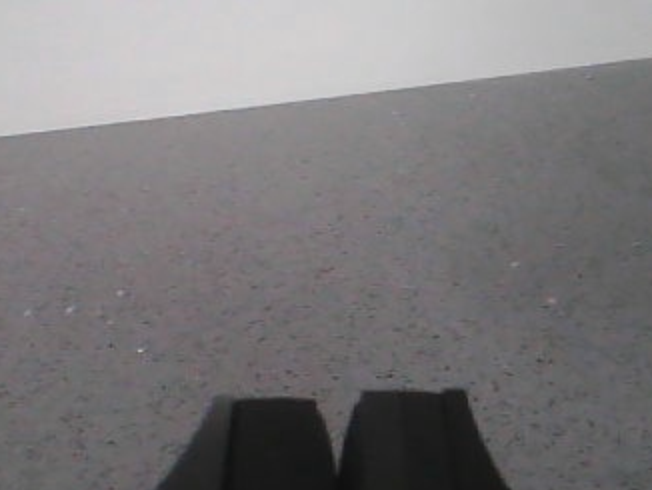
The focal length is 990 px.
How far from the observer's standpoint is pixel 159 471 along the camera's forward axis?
0.31 meters

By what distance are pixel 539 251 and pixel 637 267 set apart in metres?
0.04

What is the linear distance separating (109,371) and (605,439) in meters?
0.18

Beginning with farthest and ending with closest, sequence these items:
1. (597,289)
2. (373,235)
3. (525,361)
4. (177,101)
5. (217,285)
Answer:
1. (177,101)
2. (373,235)
3. (217,285)
4. (597,289)
5. (525,361)

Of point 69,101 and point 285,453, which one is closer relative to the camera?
point 285,453

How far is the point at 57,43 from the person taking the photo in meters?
0.63

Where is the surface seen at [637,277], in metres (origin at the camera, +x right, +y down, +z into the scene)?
(0.123, 0.013, 0.394)

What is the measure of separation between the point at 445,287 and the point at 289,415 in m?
0.30

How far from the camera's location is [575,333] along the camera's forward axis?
1.180 feet

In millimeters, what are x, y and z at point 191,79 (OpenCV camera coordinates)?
(-88, -109, 649)

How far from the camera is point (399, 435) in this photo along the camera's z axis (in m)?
0.10

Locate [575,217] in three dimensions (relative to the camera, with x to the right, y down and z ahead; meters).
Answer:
(0.113, -0.013, 0.450)

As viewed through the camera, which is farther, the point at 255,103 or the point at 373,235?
the point at 255,103

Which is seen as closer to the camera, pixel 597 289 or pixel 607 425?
pixel 607 425

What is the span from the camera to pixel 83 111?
65.1 centimetres

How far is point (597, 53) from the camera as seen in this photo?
0.67 metres

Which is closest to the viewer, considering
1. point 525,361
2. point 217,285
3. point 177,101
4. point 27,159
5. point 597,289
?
point 525,361

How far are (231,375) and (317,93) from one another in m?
0.34

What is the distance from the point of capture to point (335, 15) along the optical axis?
64.1cm

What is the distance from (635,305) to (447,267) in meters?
0.08

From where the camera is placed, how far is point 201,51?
64.2 centimetres

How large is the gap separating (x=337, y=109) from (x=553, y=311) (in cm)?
29.4

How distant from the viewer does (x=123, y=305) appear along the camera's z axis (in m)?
0.42
